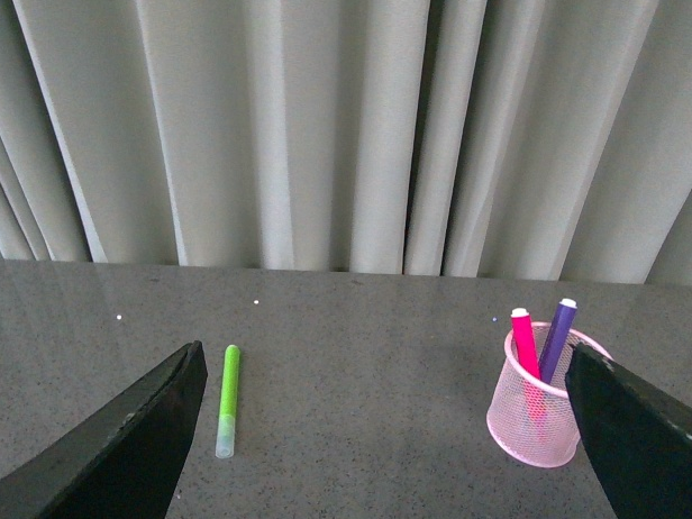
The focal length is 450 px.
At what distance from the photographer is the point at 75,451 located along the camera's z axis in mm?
64

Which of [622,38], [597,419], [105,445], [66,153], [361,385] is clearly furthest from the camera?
[66,153]

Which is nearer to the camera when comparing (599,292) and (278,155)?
(278,155)

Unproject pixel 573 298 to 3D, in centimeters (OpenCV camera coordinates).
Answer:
(32.3, 5.5, 63.7)

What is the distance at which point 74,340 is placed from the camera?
502mm

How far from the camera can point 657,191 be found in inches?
24.14

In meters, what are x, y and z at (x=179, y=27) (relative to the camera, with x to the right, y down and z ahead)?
(-0.184, -0.256, 0.493)

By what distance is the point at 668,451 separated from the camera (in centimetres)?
7.2

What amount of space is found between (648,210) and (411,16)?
43.1 centimetres

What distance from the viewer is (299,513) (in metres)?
0.342

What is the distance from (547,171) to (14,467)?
667mm

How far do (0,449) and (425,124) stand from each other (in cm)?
55.0

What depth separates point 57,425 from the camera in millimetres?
401

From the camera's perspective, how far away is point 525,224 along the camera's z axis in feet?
2.161

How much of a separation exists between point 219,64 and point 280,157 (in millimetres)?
130

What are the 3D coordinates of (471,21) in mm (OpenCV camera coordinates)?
(133, -252, 479)

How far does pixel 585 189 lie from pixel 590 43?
6.87 inches

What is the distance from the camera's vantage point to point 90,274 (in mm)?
626

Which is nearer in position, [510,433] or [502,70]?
[510,433]

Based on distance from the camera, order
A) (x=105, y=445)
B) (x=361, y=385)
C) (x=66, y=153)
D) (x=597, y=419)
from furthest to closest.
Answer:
1. (x=66, y=153)
2. (x=361, y=385)
3. (x=597, y=419)
4. (x=105, y=445)

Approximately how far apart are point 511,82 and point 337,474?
17.91 inches

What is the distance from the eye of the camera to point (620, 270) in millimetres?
686

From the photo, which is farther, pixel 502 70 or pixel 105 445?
pixel 502 70
